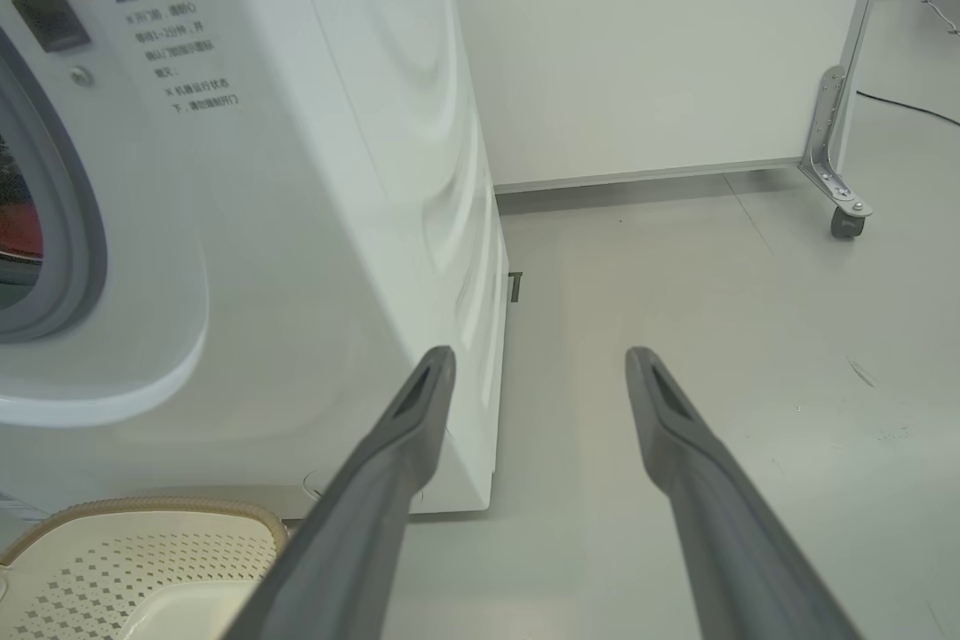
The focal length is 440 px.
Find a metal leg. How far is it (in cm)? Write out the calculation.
Position in the image: (852, 210)
Edges: (819, 93), (844, 236)
Size in pixels = √((844 - 819)² + (236 - 93)²) = 145 px
Physical size ≈ 23.2 cm
Depth = focal length · physical size / size in pixels = 440 · 23.2 / 145 = 70.4 cm
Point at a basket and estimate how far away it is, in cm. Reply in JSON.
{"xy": [137, 567], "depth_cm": 40.6}
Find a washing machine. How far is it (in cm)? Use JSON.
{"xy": [228, 234], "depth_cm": 21.2}
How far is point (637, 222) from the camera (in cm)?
81.4
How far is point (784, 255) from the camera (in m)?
0.691
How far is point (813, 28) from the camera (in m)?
0.605
